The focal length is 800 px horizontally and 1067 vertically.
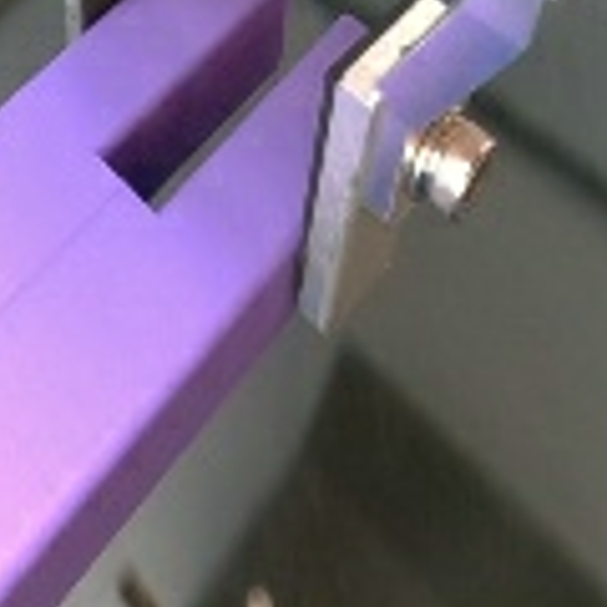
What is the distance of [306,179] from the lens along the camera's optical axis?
0.14 m

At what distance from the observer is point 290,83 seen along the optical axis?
6.05 inches

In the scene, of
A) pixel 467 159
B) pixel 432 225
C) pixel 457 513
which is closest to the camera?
pixel 467 159

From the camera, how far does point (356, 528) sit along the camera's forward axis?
298mm

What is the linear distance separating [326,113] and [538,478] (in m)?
0.22

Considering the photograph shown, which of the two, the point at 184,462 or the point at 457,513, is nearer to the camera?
the point at 457,513

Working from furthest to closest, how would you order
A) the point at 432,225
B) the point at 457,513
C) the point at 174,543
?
the point at 432,225, the point at 174,543, the point at 457,513

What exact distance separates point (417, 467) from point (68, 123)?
0.582ft

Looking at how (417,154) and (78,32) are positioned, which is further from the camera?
(78,32)

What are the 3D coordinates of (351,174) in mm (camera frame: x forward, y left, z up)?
(120, -7, 14)

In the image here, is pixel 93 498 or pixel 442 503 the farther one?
pixel 442 503

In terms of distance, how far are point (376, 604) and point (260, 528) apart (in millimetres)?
46

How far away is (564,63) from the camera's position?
0.35m

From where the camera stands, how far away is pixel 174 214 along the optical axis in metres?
0.14

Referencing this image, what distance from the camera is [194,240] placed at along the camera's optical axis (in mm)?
135

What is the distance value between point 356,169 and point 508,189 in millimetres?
253

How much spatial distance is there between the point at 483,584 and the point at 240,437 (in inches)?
3.90

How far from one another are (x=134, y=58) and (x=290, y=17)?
26.0 centimetres

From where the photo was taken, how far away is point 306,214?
13.8 centimetres

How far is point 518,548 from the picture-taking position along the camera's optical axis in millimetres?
270

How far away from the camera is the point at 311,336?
33.5cm

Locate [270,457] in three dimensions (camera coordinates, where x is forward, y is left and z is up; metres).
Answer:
(0.316, 0.014, -0.046)

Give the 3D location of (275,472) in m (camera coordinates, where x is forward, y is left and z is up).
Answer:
(0.314, 0.012, -0.050)
